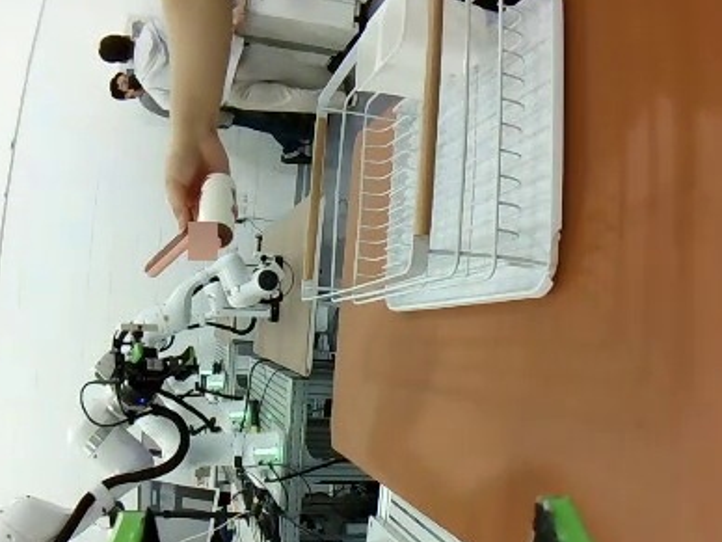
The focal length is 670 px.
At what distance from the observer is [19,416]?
3448 mm

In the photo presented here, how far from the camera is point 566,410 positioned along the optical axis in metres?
0.57

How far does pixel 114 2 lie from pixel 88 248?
1592mm

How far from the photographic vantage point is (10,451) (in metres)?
3.40

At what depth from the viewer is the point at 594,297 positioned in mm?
558

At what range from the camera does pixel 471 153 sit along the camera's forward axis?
83.4 centimetres

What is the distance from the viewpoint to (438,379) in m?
0.88

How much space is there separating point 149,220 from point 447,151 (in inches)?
126.93

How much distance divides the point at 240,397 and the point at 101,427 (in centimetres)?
165.0

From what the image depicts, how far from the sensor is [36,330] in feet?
11.60

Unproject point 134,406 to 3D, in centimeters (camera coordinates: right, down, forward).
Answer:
(-41.1, 24.0, 115.6)

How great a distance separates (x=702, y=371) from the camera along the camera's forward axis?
1.370 ft

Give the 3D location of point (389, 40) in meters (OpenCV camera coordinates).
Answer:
(0.030, -0.247, 0.691)

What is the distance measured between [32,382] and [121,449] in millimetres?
2780

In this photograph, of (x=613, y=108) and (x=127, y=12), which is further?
(x=127, y=12)

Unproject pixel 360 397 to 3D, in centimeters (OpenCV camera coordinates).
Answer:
(-0.2, 22.7, 119.9)

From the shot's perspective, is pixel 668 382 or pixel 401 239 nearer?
pixel 668 382

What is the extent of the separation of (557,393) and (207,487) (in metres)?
2.30

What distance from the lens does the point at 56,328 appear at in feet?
11.74

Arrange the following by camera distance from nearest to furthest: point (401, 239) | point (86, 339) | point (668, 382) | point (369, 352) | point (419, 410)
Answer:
point (668, 382) → point (419, 410) → point (401, 239) → point (369, 352) → point (86, 339)

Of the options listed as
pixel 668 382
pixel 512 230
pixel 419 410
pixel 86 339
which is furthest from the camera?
pixel 86 339

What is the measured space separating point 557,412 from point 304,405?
148.4 centimetres
